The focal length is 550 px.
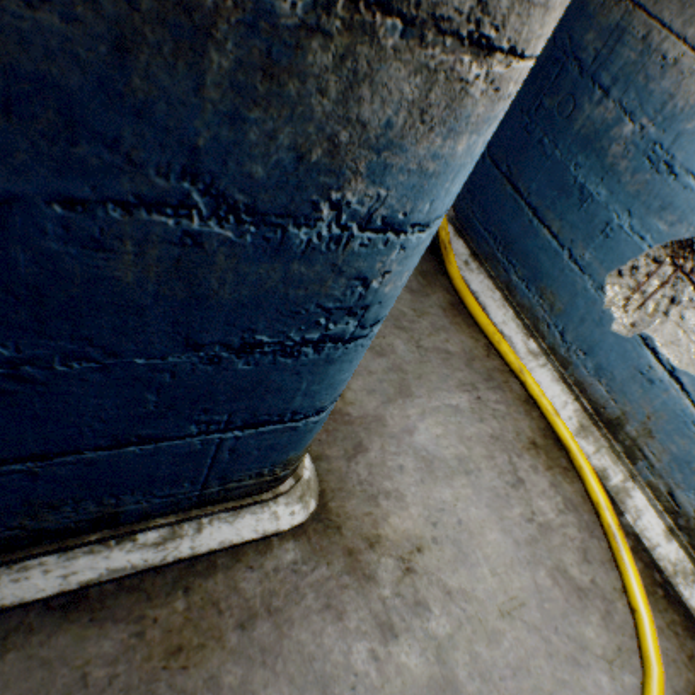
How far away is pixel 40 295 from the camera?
891 mm

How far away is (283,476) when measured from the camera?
1797mm

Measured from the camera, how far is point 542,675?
188cm

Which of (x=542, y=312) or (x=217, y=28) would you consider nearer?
(x=217, y=28)

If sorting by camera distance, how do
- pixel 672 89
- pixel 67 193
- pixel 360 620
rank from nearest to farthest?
pixel 67 193 → pixel 360 620 → pixel 672 89

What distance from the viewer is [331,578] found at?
1.87 m

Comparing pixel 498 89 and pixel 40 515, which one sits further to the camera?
pixel 40 515

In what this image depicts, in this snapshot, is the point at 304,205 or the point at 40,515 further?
the point at 40,515

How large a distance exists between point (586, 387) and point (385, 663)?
1824 mm

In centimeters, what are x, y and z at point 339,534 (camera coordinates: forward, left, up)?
(200, 2, -71)

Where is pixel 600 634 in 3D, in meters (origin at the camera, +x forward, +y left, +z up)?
(2.09, -1.06, -1.20)

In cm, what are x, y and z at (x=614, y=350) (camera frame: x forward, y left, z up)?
(270, -137, -2)

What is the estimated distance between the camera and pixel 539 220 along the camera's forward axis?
10.1 feet

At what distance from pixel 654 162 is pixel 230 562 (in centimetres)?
250

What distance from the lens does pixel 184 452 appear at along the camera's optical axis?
141cm

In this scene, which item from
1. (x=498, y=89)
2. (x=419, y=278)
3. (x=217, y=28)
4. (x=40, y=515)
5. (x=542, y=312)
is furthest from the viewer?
(x=419, y=278)

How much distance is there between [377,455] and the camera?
2.32m

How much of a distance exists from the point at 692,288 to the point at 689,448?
0.74 meters

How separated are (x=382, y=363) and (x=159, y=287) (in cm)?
183

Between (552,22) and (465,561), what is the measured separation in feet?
6.04

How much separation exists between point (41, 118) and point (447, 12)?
0.54 meters

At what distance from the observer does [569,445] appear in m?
2.74

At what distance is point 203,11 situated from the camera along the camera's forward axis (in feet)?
2.24
